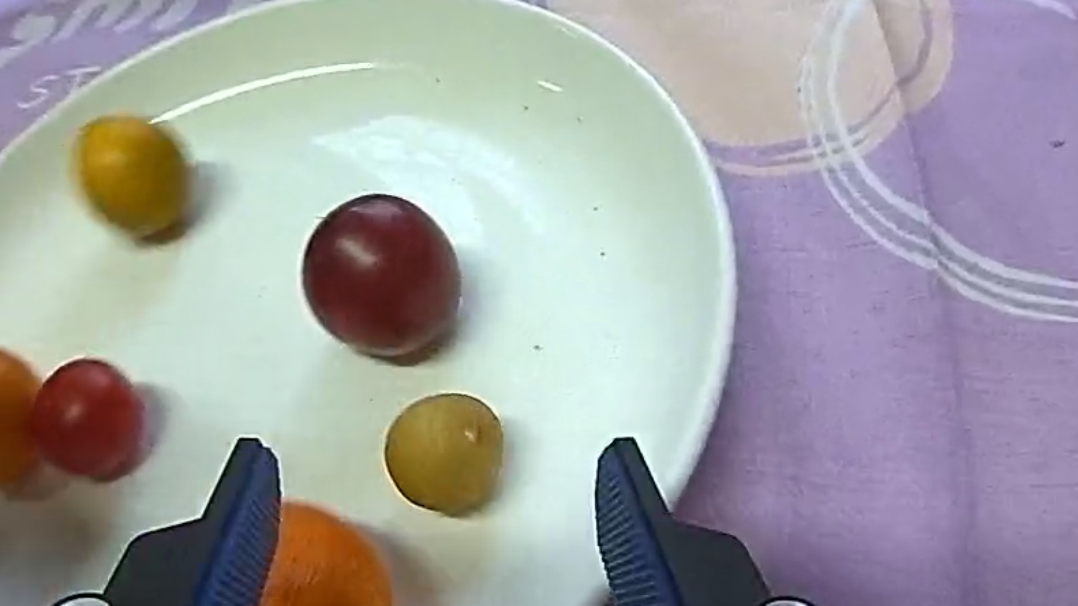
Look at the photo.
<question>Looking at the picture, what's the actual width of the small yellow fruit at (444,455)?</question>
<answer>2.6 cm</answer>
